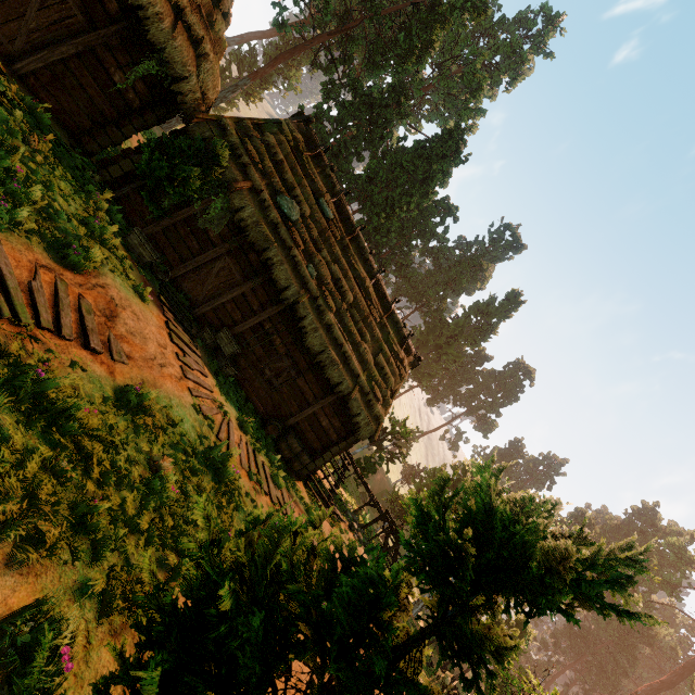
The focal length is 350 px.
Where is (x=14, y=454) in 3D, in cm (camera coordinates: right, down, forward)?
(-331, 106, 345)

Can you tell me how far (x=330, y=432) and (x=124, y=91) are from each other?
12.5 m

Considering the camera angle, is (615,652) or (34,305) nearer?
(34,305)

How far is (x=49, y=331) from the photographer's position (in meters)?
5.02

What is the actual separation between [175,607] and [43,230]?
713cm

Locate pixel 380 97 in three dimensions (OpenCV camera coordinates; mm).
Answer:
(3503, -26471, 36750)

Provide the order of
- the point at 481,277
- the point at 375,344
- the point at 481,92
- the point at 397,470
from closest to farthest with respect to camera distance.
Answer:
1. the point at 375,344
2. the point at 481,92
3. the point at 481,277
4. the point at 397,470

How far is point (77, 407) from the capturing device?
170 inches

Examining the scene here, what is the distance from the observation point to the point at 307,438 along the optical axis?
1363cm

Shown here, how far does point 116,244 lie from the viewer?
804cm

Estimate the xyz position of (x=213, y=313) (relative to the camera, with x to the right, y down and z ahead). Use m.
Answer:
(-4.56, -1.16, 11.82)

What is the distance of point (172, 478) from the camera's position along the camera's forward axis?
5098 millimetres

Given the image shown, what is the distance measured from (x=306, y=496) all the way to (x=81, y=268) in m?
10.6

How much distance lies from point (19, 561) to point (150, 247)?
28.4 feet

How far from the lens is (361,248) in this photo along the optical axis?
16344mm

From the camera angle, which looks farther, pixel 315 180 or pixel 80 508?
pixel 315 180

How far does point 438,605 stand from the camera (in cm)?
134

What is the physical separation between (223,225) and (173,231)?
1.55 meters

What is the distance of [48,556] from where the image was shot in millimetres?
3186

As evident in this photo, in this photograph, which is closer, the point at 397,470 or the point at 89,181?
the point at 89,181

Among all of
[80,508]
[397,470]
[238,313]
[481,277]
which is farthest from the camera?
[397,470]

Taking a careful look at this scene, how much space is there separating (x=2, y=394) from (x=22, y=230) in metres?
3.38

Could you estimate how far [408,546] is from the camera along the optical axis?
121 centimetres
